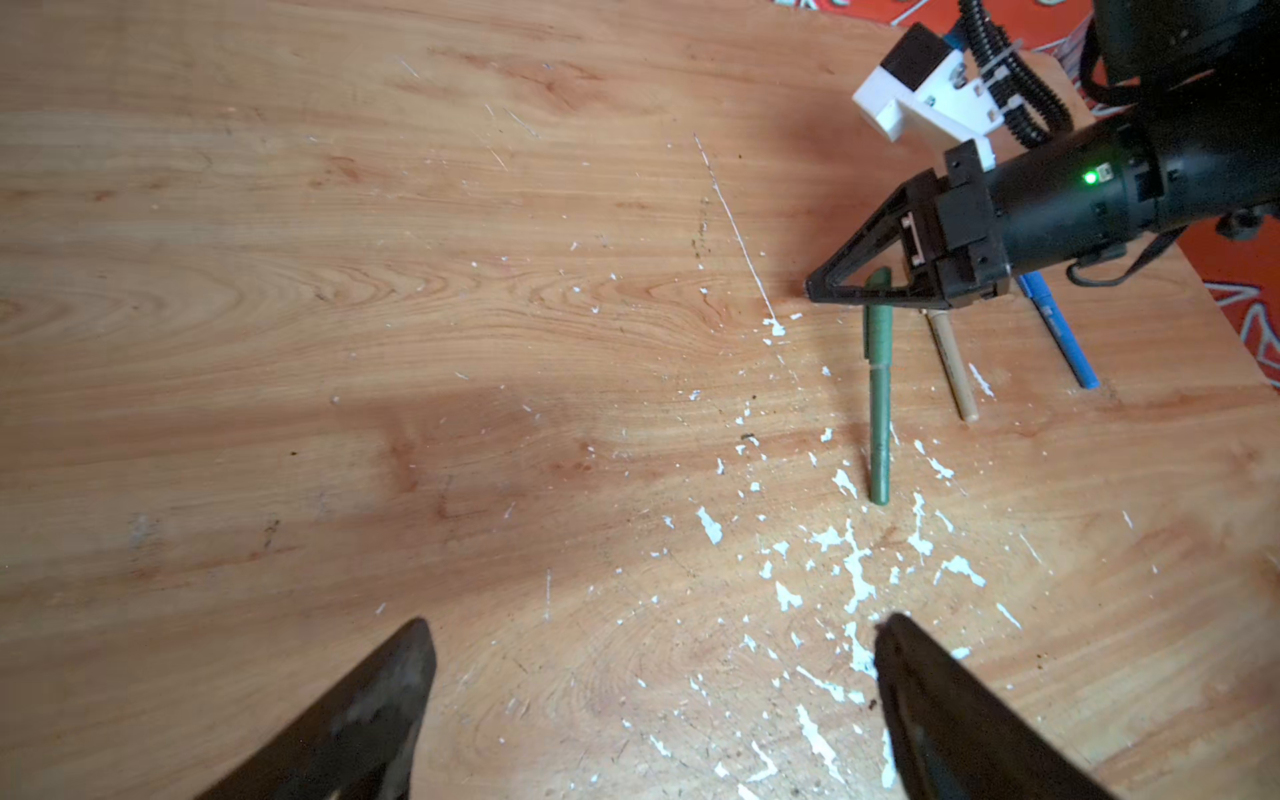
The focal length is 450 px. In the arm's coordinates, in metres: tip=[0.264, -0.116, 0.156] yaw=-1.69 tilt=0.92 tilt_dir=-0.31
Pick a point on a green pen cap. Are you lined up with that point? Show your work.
Green pen cap: at (879, 322)
Where the gripper would land, going straight down: (575, 621)
Gap right in the picture ~ 0.172 m
Gap up in the picture ~ 0.155 m
Picture right, in the arm's axes = (cos(yaw), sin(yaw)) = (cos(-1.69), sin(-1.69)) = (-0.119, -0.993)
Picture up, in the arm's axes = (-sin(yaw), cos(yaw)) = (0.993, -0.119)
Move = gap right * picture right + gap up * picture up = 0.172 * (-0.119, -0.993) + 0.155 * (0.993, -0.119) = (0.133, -0.189) m
Goal = tip + move = (0.264, -0.116) + (0.133, -0.189) = (0.397, -0.305) m
Distance to move = sqrt(0.133**2 + (-0.189)**2) = 0.231 m
Lined up (within 0.02 m)? 0.231 >= 0.02, so no
